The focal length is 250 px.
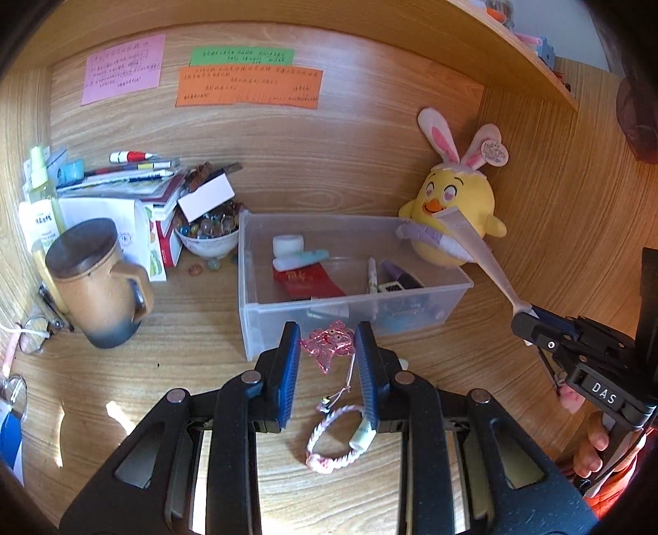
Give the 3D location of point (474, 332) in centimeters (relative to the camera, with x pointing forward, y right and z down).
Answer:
(30.3, 20.4, 9.3)

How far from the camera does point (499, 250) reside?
1.249 feet

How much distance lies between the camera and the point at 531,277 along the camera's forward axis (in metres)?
0.316

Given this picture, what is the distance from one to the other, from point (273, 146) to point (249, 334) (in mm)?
276

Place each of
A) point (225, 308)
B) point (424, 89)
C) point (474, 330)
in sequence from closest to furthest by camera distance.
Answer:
point (225, 308) < point (474, 330) < point (424, 89)

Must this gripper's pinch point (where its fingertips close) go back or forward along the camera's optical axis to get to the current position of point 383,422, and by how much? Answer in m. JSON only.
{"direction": "back", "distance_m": 0.068}

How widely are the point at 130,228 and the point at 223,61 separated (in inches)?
9.88

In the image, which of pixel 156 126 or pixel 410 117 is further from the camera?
pixel 410 117

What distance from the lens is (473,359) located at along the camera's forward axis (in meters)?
0.265

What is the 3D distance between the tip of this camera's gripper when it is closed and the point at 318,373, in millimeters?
124

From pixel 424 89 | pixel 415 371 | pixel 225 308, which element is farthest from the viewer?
pixel 424 89

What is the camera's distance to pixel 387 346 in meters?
0.271

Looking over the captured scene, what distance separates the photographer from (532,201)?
0.302 metres

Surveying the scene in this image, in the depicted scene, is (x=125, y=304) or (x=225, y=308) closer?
(x=125, y=304)

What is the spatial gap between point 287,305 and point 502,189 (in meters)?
0.414

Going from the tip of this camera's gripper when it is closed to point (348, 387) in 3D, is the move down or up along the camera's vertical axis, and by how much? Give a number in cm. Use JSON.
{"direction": "down", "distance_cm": 8.0}

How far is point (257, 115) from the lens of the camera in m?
0.308

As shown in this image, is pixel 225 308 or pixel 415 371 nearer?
pixel 415 371

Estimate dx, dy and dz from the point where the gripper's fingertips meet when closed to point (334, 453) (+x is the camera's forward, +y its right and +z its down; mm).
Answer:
(37, 5, 121)

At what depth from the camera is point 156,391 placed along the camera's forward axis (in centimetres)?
17.4

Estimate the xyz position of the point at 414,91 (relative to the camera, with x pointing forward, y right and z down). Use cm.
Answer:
(33.3, 14.4, -29.4)

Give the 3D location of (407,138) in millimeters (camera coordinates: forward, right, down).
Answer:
(390, 138, -224)

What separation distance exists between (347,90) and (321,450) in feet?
1.461

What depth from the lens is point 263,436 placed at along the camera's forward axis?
0.560ft

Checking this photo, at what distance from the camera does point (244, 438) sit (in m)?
0.049

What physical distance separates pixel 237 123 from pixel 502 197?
1.484ft

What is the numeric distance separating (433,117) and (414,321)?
0.332m
